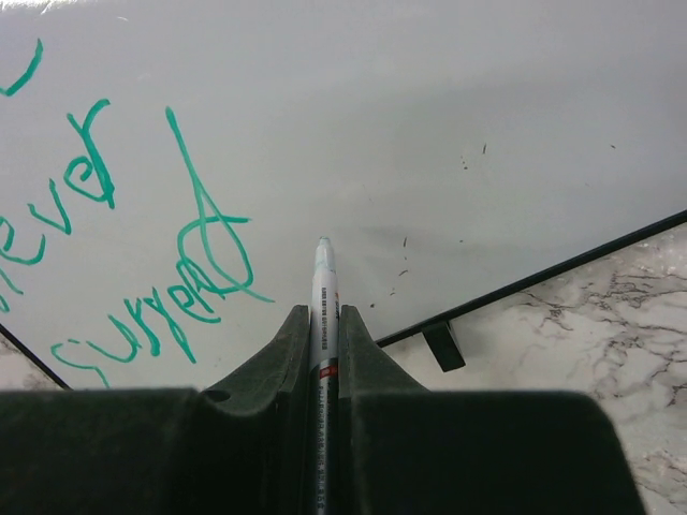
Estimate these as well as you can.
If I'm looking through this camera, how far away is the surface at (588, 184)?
186 mm
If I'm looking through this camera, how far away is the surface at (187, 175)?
210 mm
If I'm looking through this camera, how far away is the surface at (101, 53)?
189 mm
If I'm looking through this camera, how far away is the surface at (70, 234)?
236 mm
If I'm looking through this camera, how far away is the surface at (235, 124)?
195 mm
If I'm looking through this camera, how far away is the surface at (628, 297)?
210 mm
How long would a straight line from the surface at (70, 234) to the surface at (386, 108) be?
189 mm
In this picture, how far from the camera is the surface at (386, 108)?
183 mm
